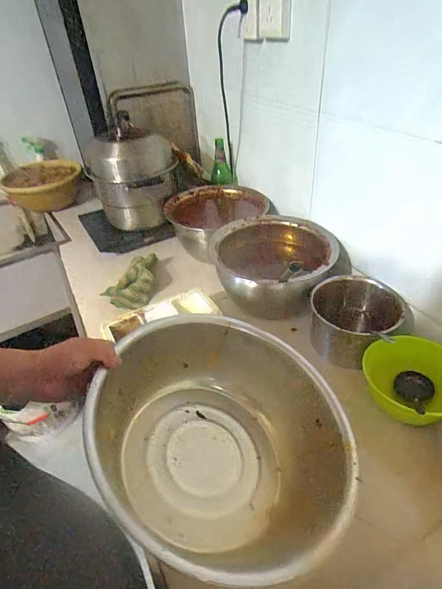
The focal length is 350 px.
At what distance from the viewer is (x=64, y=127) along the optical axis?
1481 mm

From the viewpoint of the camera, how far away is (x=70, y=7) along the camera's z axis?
95.8 cm

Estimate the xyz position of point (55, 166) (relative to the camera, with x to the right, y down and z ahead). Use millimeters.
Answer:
(-694, -540, 1517)

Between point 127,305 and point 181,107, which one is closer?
point 127,305

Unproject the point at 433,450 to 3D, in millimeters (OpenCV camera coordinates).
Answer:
(344, 252, 562)

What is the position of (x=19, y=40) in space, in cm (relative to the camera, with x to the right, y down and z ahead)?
(-72.0, -90.8, 129.2)

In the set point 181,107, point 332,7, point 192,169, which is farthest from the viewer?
point 181,107

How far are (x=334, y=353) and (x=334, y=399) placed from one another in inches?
7.80

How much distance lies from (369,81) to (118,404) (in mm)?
686

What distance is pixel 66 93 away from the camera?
55.14 inches

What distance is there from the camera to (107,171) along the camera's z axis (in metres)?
1.03

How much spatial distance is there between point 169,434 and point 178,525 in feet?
0.41

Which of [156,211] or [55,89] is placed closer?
[156,211]

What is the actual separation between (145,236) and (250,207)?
13.74 inches

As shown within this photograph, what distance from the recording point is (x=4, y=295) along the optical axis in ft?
3.90

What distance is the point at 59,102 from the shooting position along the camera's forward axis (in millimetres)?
1431

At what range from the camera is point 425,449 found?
1.870 ft

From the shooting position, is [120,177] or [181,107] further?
[181,107]

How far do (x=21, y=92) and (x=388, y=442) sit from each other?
5.548 ft

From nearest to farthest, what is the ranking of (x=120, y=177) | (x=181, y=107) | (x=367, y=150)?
1. (x=367, y=150)
2. (x=120, y=177)
3. (x=181, y=107)

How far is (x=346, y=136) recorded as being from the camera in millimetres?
818

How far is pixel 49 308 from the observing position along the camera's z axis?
3.973 feet

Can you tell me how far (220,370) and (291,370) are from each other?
0.12 meters
